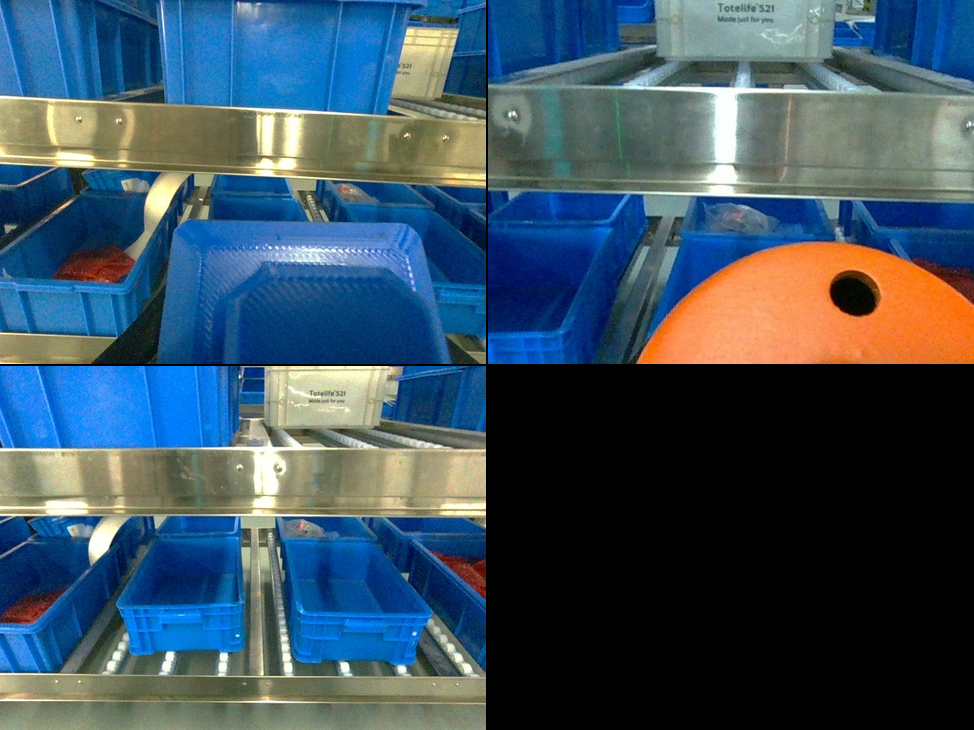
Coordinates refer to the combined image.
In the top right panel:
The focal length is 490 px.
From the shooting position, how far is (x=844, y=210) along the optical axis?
138.0cm

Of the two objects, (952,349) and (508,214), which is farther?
(508,214)

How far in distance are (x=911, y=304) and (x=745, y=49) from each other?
3.407 ft

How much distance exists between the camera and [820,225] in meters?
1.166

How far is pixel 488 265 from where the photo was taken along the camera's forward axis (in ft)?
3.666

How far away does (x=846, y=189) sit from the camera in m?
0.460

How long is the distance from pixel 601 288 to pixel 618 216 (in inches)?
9.77

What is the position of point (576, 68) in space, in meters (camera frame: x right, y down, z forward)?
(-0.212, -0.155, 0.689)

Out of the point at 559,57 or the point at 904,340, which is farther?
the point at 559,57

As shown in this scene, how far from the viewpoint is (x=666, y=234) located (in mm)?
1423

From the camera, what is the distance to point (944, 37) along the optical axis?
28.68 inches

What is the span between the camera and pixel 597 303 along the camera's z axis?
0.951 metres

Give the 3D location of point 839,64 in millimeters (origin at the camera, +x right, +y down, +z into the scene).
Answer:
(233, -252, 1087)

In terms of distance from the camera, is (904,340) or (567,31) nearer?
(904,340)

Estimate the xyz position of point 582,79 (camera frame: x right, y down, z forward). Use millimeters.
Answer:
(-211, -144, 713)

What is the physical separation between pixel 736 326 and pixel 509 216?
130.9cm

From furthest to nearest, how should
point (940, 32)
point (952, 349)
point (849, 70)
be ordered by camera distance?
1. point (849, 70)
2. point (940, 32)
3. point (952, 349)

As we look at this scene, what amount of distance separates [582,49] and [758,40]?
380 millimetres

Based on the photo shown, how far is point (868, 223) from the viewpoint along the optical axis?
1135mm

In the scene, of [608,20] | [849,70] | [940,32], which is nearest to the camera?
[940,32]

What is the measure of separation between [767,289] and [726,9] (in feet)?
3.401

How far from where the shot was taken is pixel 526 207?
53.77 inches

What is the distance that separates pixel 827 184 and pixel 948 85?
0.616ft
